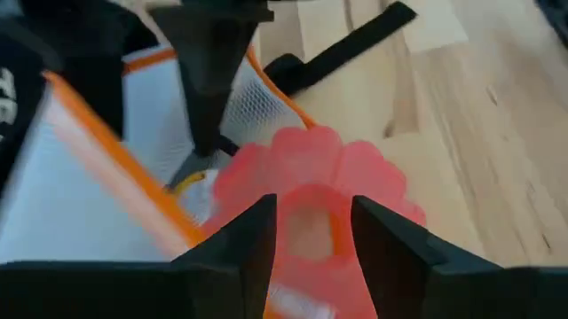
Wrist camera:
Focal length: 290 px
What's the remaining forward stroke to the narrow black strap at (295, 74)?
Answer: Roughly 194 mm.
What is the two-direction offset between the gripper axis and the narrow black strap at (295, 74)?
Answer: 3 mm to the left, 40 mm up.
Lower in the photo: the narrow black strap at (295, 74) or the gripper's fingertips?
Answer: The gripper's fingertips.
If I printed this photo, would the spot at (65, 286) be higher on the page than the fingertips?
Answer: No.
